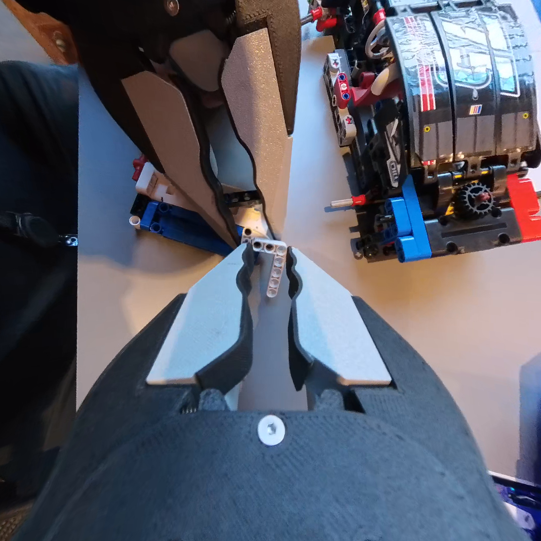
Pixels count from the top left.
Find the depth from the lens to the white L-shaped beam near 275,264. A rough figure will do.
6 inches.

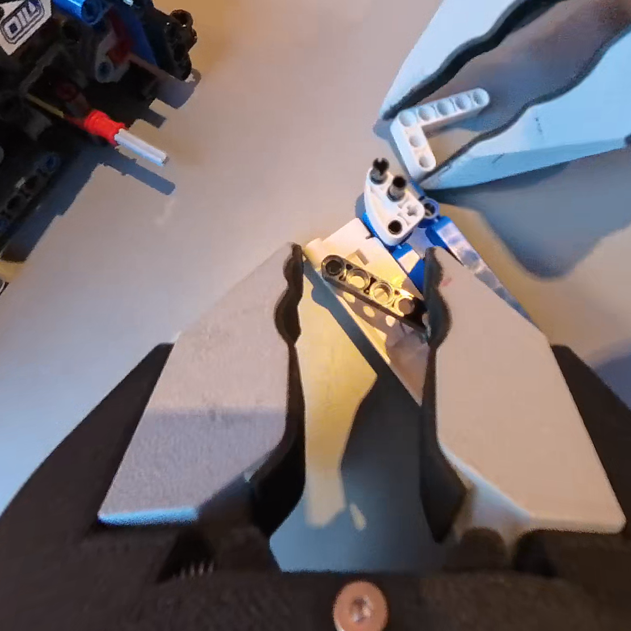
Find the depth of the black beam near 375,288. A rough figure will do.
6 inches.

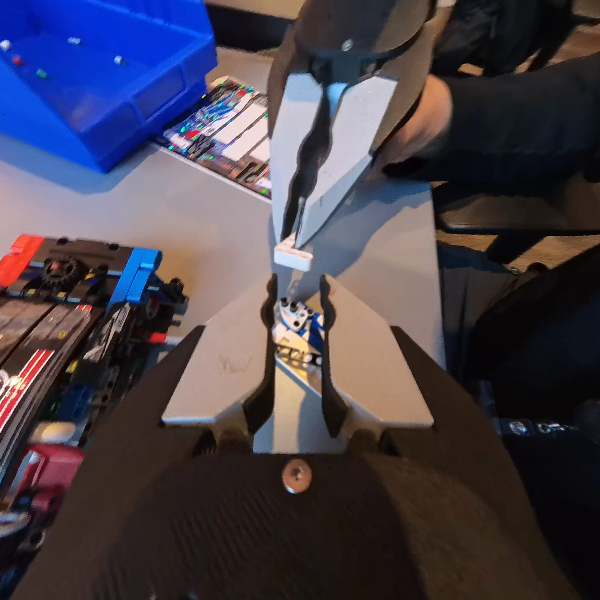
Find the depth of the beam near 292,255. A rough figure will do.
6 inches.

